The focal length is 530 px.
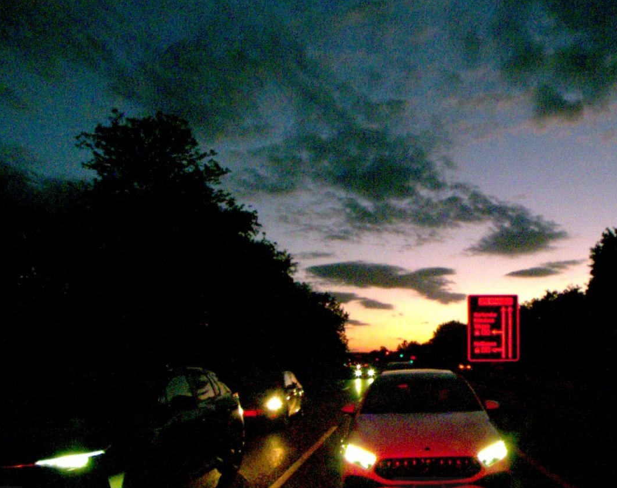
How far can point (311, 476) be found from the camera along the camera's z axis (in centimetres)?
754

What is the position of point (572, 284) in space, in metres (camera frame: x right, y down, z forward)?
(28.14, 3.73, 53.86)

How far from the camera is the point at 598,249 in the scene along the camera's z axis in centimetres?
3797

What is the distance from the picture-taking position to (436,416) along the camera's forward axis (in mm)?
6309

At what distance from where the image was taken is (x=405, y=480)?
463cm

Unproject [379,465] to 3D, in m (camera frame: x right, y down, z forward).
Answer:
(0.65, 2.04, 4.67)

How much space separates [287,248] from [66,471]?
60.1 metres

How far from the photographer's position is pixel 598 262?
37.5m

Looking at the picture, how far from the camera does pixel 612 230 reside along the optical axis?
36346 mm

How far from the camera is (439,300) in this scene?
1017 inches

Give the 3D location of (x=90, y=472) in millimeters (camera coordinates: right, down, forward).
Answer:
(-1772, 1842, 4349)

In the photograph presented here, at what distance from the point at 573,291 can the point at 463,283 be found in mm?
32434

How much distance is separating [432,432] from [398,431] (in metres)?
0.37

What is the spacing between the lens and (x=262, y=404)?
1293 centimetres

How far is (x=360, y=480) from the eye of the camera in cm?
477

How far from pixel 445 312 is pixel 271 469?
61.7ft
